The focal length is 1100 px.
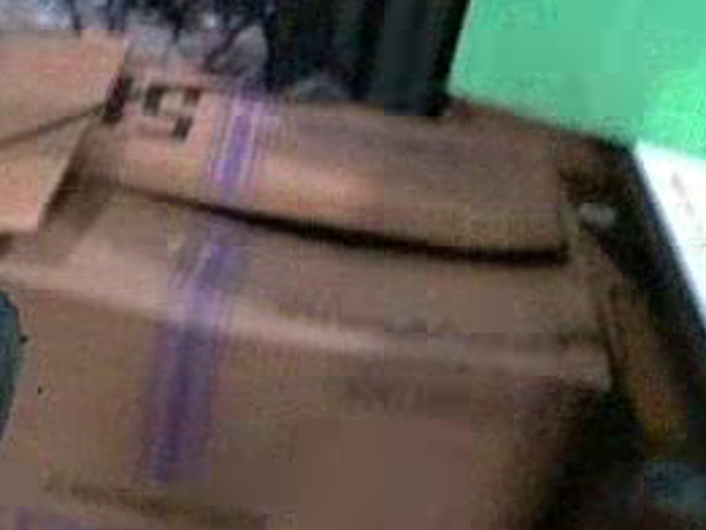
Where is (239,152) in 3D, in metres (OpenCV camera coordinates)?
(-0.083, -0.081, 0.793)

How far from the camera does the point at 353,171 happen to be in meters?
0.797

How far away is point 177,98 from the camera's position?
2.731 ft

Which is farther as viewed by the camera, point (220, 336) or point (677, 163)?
point (220, 336)

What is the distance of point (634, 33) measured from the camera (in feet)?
1.629

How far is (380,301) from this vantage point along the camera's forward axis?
0.676 m

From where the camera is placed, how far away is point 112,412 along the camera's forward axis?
66.3 cm

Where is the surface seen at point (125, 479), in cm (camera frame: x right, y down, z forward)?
(-14.5, 13.6, 69.2)

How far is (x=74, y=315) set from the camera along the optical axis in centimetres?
63.4

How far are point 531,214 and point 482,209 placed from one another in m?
0.036

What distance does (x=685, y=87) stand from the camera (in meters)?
0.503

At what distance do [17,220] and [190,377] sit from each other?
0.463ft

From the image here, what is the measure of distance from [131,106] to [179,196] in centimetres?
10.0

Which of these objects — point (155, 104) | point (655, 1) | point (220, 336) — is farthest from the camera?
point (155, 104)

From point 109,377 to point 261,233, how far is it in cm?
14.3

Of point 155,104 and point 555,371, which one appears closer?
point 555,371

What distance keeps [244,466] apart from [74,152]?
9.43 inches

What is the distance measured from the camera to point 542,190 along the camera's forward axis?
0.817m

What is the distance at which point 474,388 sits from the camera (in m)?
0.639

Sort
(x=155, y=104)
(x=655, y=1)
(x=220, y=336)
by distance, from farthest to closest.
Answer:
(x=155, y=104)
(x=220, y=336)
(x=655, y=1)

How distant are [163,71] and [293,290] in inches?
11.09

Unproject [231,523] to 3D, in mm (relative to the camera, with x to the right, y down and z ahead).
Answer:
(-79, 166, 707)

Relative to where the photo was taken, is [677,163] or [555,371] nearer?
[677,163]
